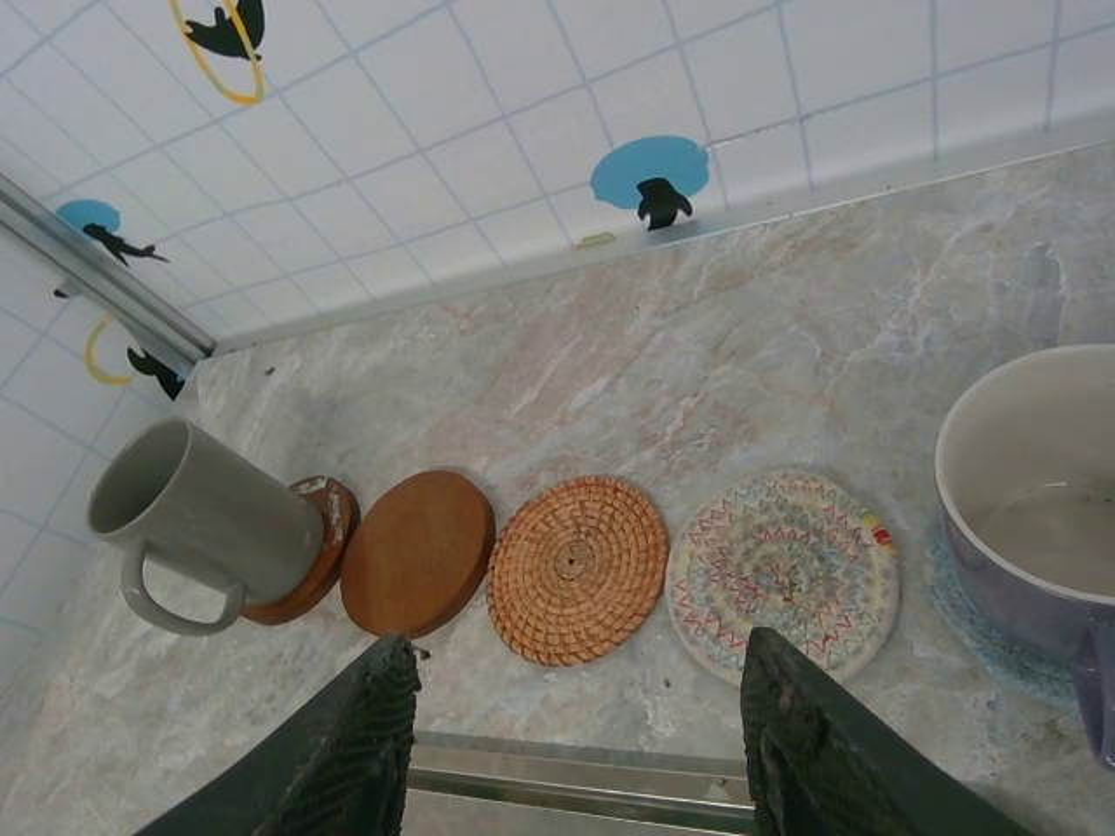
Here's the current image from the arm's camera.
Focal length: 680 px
Prompt: How far away does the grey mug at (201, 512) sit from the point where this was shot? Use centimeters. Just the number.
Response: 38.5

Prompt: What would you say the width of the grey mug at (201, 512) is? Use centimeters. Just the number.
Response: 13.2

Prompt: Can you tell how far the purple cup at (1039, 497) is from the camera? Use centimeters. Just the number.
Response: 27.3

